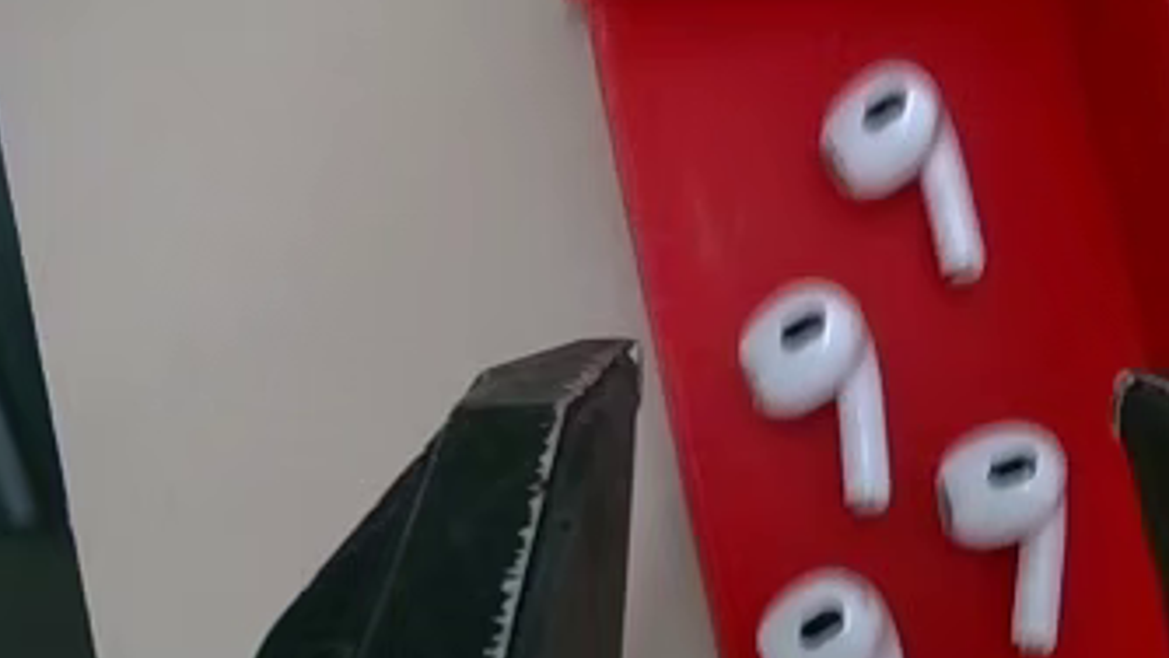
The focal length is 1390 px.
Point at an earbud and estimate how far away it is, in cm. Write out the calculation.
Position in the image: (887, 134)
Edge pixels: (861, 199), (961, 157)
Size in pixels = √((961 − 861)² + (199 − 157)²) = 108 px
Real size ≈ 1.5 cm
Distance = focal length × real size ÷ size in pixels = 1390 × 1.5 ÷ 108 = 19.3 cm
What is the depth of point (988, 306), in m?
0.196
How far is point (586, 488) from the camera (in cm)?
7.7
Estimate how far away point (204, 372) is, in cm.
18.0
